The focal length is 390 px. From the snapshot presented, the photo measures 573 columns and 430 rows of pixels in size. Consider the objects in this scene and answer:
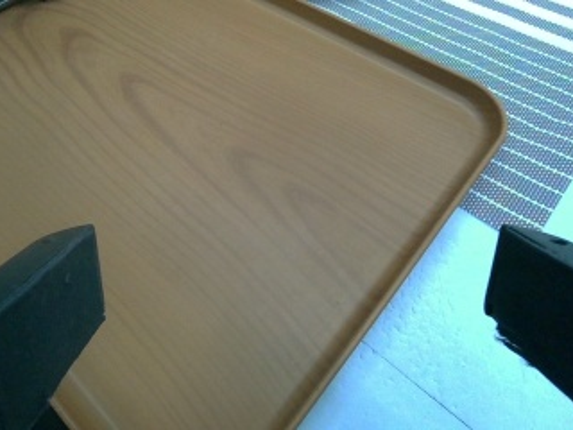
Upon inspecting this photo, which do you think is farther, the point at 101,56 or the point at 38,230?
the point at 101,56

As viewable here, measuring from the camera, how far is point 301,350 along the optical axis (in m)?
0.169

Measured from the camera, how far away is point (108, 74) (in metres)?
0.251

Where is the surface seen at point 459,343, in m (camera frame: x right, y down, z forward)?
(0.075, 0.056, 0.176)

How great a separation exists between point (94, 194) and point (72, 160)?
0.098ft

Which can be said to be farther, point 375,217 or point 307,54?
point 307,54

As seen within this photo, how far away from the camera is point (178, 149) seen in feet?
0.725

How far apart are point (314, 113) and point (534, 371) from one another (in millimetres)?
167

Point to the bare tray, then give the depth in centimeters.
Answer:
(192, 180), 21.1 centimeters

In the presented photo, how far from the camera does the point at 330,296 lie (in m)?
0.181

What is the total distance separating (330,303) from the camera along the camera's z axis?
179 millimetres

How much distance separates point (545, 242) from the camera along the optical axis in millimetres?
81

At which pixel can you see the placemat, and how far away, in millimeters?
(539,99), 247 millimeters

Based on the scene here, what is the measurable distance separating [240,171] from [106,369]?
11.7cm

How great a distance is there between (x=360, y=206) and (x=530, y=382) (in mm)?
104

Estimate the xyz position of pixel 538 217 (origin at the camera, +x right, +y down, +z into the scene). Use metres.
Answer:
(0.127, 0.001, 0.207)

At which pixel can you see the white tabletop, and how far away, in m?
[416,357], 0.172 m

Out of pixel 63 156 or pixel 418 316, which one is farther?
pixel 63 156

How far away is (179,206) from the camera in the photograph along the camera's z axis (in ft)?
0.665

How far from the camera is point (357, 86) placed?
24.5 centimetres
